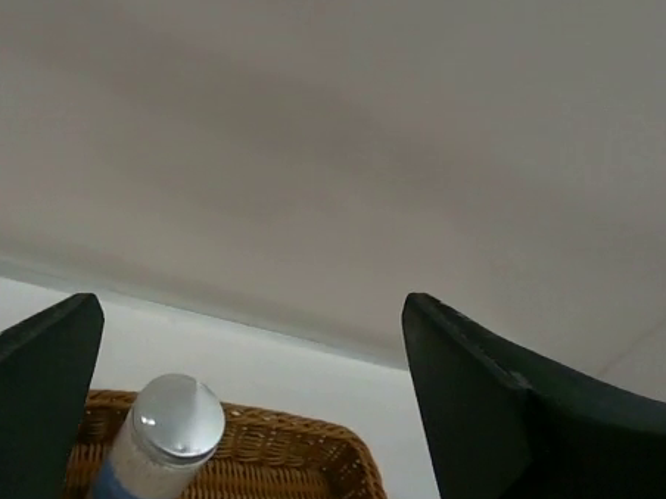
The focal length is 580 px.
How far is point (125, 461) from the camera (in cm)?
36.1
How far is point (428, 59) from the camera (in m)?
0.496
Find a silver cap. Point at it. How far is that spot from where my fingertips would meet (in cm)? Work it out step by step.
Where the fingertips would meet: pixel (249, 307), depth ≈ 14.9 cm
Silver cap: pixel (179, 415), depth ≈ 35.4 cm
Ahead = object depth − fingertip depth = 35.4 − 14.9 = 20.5 cm
Right of the fingertips ≈ -5.0 cm
Down from the fingertips ≈ 9.0 cm
Straight-line distance = √(ahead² + right² + down²) = √(20.5² + (-5.0)² + 9.0²) = 22.9 cm
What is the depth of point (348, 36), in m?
0.476
